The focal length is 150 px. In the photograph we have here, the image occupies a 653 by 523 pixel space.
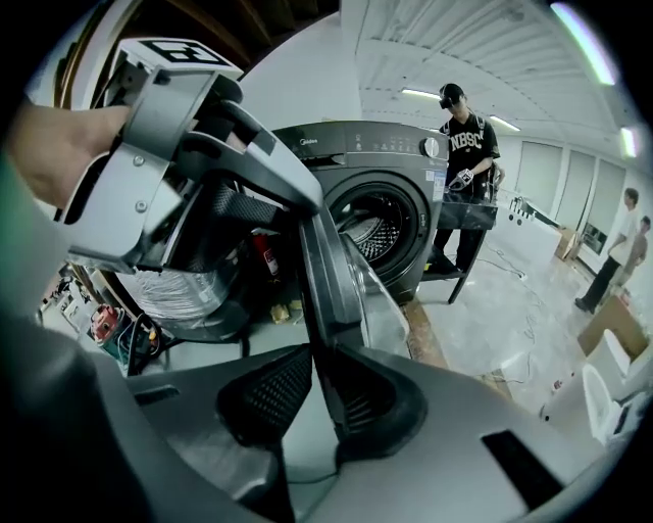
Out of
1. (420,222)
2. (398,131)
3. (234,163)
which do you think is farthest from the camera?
(420,222)

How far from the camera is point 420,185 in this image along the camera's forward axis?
1.411 feet

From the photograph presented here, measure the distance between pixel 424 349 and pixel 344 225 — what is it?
800 mm

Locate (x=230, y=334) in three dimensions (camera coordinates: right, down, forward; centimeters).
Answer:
(-51.6, 35.8, 70.2)

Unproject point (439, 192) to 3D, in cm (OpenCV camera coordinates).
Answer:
(40.2, -26.8, 45.2)

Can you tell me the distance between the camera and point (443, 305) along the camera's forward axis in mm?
1077

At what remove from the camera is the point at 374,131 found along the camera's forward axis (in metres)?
0.332

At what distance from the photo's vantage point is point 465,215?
631 mm

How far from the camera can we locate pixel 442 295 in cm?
115.5

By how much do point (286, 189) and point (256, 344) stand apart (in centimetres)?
87.3

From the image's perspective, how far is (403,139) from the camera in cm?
34.8

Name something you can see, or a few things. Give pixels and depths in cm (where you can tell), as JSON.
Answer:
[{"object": "washing machine", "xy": [352, 149], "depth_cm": 35.8}, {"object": "black T-shirt", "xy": [463, 153]}, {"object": "door", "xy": [324, 273]}]

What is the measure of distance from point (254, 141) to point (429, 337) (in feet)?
2.937

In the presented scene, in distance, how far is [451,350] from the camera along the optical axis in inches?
30.50

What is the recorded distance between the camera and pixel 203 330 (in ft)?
2.056

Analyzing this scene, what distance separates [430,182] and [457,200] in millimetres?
418

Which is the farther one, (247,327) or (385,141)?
(247,327)

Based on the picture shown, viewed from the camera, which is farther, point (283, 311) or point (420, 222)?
point (283, 311)
